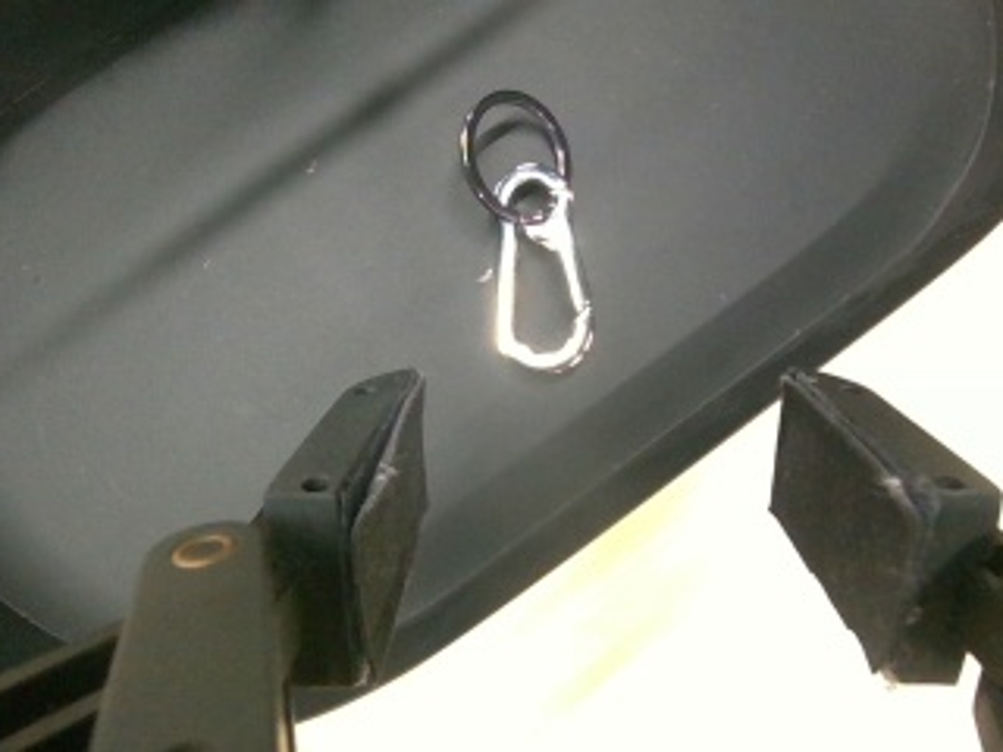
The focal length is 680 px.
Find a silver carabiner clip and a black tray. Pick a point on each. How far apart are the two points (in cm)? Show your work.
Silver carabiner clip: pixel (546, 233), depth ≈ 16.4 cm
Black tray: pixel (186, 239), depth ≈ 15.7 cm
Gap in the image plane ≈ 8.4 cm
Depth gap = 16.4 - 15.7 = 0.7 cm
Distance = sqrt(gap in the image plane^2 + depth gap^2) = sqrt(8.4^2 + 0.7^2) = 8.4 cm
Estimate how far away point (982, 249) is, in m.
0.179
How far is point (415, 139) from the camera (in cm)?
16.2
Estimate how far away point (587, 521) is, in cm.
16.2
